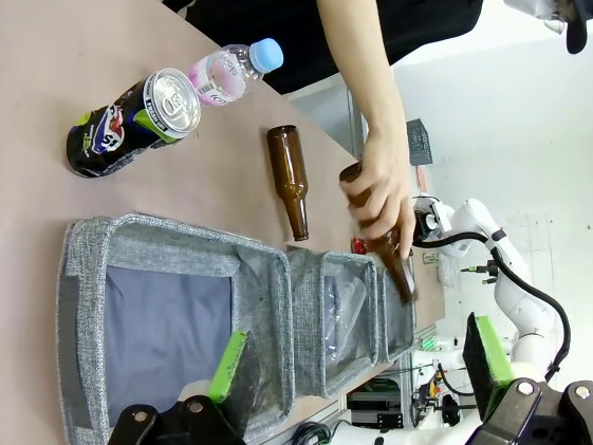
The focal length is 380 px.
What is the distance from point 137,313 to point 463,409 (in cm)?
263.0

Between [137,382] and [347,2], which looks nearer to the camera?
[137,382]

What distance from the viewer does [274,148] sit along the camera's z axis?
62.8cm

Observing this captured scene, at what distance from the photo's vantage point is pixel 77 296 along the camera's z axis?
0.268 m

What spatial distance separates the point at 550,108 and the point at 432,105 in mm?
939

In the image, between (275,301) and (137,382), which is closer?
(137,382)

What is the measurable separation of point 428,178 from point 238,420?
281.7 centimetres

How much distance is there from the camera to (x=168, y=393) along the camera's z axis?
0.372 metres

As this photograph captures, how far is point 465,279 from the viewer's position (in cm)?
306.4

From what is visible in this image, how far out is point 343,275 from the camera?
784 mm

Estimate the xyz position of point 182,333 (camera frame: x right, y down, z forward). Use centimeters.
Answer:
(-13.0, 12.6, 41.0)

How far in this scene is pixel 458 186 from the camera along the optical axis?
3385mm

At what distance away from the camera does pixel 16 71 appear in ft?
0.873

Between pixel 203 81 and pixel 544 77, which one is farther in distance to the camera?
pixel 544 77

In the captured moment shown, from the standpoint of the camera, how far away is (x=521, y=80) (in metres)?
1.959

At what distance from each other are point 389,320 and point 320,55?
0.736 meters

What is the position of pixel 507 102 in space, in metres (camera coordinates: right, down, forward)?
(1.434, -0.823, 2.244)

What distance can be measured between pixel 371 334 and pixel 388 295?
0.333m

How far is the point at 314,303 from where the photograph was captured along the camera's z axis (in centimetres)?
52.4

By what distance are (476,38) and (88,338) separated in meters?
2.110

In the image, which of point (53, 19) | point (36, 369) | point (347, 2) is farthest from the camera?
point (347, 2)

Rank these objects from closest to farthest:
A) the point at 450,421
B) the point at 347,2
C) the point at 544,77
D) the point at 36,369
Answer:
1. the point at 36,369
2. the point at 347,2
3. the point at 544,77
4. the point at 450,421

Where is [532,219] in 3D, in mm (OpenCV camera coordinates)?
(2112, -39, 2991)
